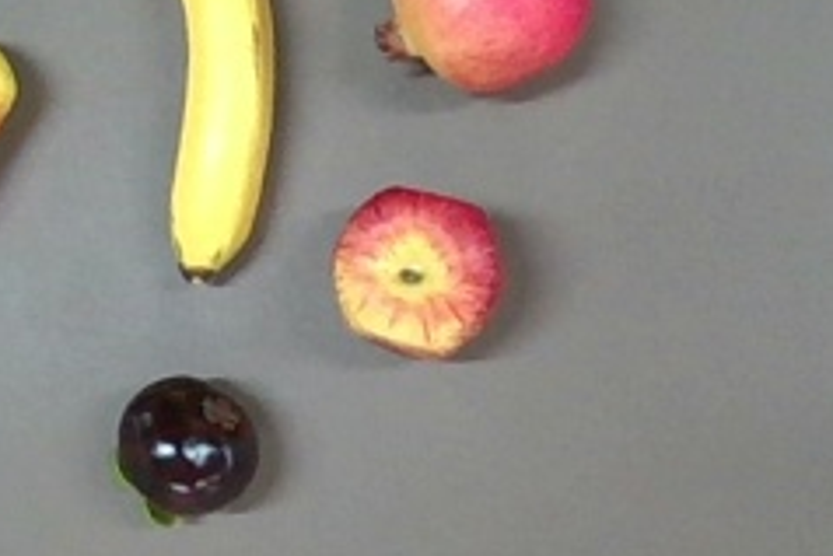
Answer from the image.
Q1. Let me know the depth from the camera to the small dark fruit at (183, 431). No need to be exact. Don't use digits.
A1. Fifty-seven centimetres.

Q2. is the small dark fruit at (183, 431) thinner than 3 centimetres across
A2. No.

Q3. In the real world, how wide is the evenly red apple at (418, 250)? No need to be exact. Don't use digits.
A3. Seven centimetres.

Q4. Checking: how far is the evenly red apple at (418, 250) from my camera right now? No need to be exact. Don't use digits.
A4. Fifty-four centimetres.

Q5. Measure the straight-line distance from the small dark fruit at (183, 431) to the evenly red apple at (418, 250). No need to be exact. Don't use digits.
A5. Twelve centimetres.

